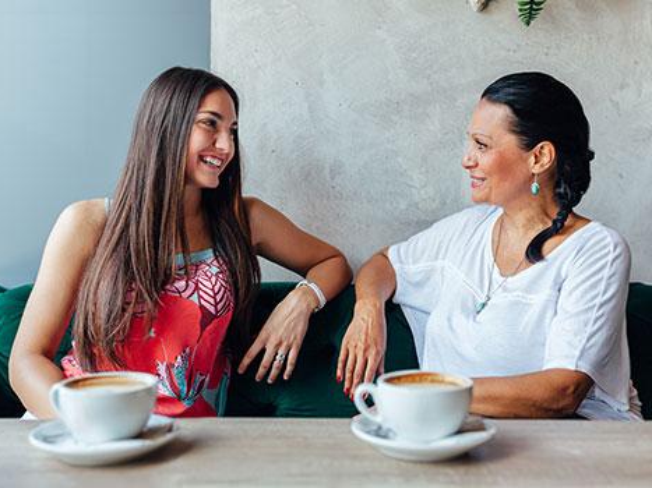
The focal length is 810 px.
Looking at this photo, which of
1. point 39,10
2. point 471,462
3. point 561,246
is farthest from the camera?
point 39,10

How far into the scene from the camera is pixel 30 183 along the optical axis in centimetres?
238

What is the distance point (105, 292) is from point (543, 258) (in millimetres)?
825

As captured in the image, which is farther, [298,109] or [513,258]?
[298,109]

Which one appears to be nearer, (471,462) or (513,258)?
(471,462)

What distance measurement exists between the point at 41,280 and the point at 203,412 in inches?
15.8

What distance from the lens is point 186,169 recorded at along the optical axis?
1595 millimetres

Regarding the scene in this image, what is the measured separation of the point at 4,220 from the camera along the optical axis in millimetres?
2367

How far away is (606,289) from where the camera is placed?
146 cm

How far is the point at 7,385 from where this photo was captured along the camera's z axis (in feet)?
5.43

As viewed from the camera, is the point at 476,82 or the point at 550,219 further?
the point at 476,82

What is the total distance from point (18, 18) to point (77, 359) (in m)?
1.30

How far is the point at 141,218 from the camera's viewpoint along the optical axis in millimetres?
1555

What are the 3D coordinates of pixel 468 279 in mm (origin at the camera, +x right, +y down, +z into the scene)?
(289, 72, 1652)

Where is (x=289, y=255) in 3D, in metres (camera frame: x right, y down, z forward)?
(-0.08, 0.03, 1.79)

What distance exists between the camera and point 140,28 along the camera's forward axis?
2442 mm

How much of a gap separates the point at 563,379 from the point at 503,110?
53 cm

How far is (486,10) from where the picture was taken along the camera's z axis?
1.98 m

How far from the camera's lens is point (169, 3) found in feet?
8.08

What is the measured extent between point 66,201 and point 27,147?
196 mm

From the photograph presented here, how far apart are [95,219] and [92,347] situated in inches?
9.9

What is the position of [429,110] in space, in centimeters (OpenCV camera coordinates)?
(25, -33, 199)

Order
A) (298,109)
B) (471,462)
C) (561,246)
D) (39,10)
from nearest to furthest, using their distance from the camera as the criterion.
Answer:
(471,462), (561,246), (298,109), (39,10)
